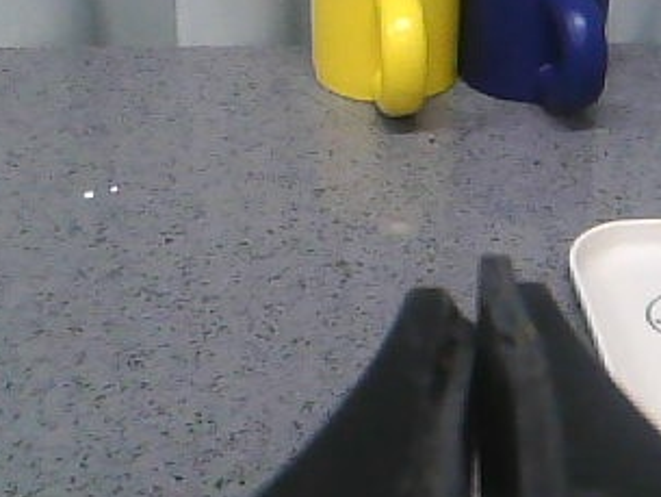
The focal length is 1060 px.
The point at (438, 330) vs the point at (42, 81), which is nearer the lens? The point at (438, 330).
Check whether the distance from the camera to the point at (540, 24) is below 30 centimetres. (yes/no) No.
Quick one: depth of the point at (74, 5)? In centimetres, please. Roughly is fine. About 69 centimetres.
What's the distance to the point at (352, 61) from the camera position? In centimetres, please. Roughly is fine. About 60 centimetres.
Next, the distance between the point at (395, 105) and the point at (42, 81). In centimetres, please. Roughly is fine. About 22 centimetres.
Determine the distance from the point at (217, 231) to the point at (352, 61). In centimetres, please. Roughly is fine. About 15 centimetres.
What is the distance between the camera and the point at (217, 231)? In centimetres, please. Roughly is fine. About 50 centimetres.
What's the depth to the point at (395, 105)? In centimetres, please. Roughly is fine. About 57 centimetres.
